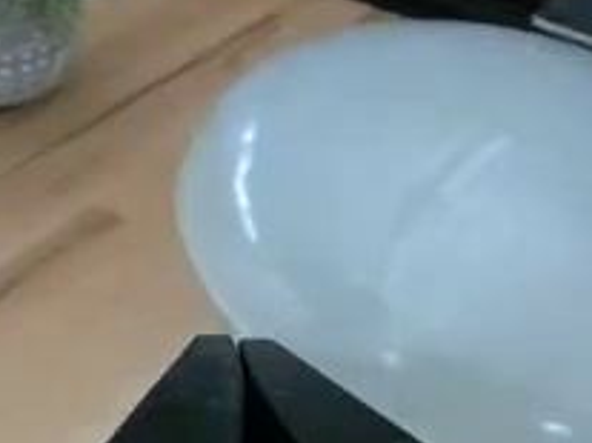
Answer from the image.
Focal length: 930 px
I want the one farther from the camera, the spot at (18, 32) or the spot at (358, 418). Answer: The spot at (18, 32) is farther.
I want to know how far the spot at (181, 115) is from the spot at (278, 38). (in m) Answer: It's about 0.110m.
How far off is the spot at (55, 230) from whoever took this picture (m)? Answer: Around 0.371m.
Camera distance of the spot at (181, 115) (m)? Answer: Its depth is about 0.458m.
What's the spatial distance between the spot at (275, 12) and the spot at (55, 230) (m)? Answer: I'd say 0.254m.
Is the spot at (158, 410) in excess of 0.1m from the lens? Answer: No.
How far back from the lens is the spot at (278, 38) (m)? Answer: Close to 0.543m.
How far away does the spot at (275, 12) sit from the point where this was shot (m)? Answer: About 0.572m from the camera.
